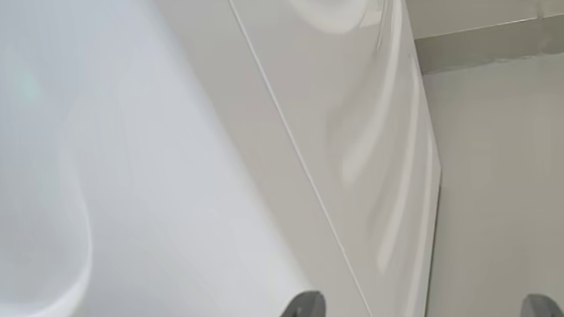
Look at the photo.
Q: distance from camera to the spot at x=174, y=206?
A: 8.9 inches from the camera.
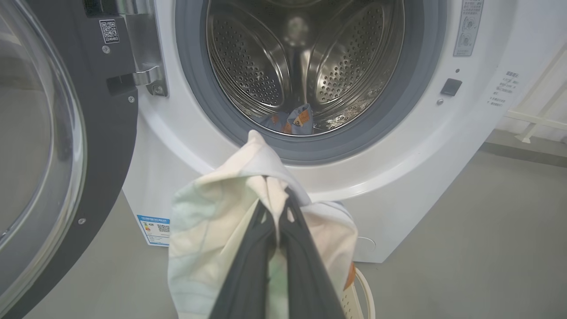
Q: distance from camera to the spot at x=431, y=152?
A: 12.7 inches from the camera.
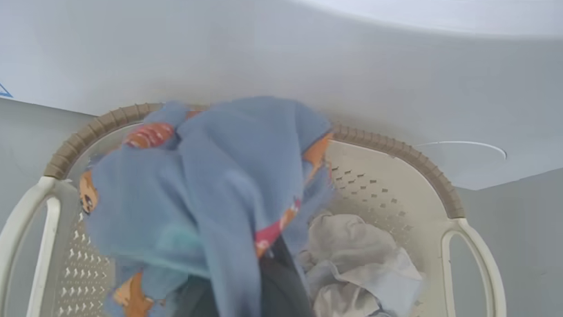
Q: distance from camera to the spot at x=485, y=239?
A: 15.7 inches from the camera.
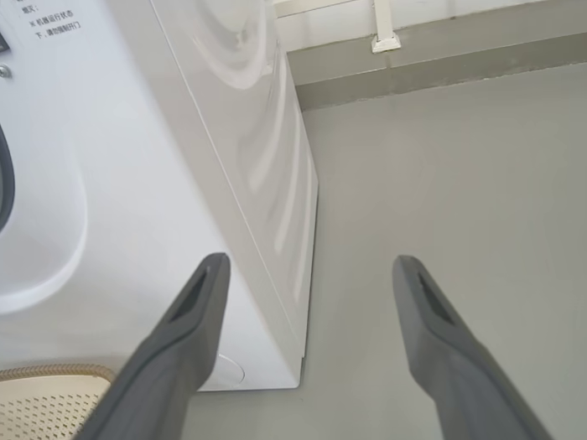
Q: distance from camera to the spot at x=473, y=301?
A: 18.3 inches from the camera.
